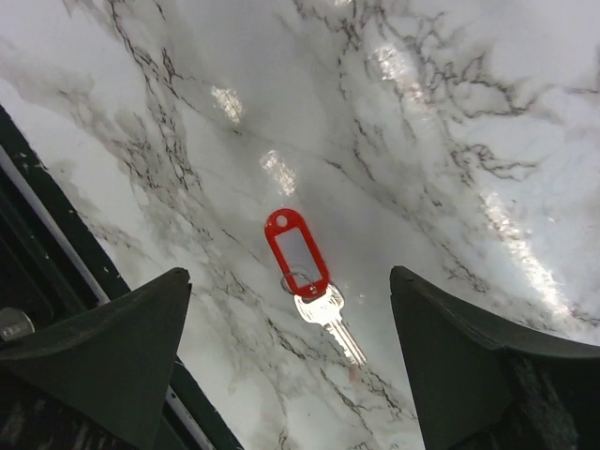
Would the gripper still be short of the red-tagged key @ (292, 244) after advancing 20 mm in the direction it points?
Yes

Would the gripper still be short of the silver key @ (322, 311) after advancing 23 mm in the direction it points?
No

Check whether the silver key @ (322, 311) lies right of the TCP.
Yes

